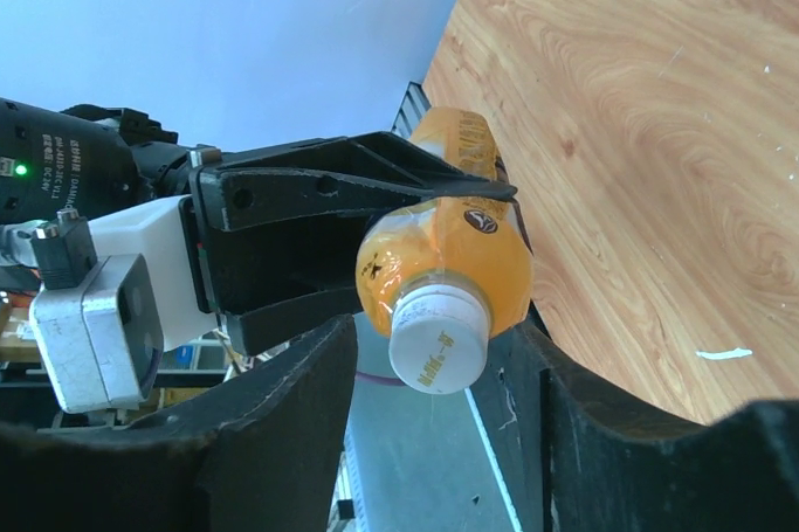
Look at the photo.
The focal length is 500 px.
How far does the white cap at pixel (438, 334) sit to either side of the jaws?

Right by 0.2 centimeters

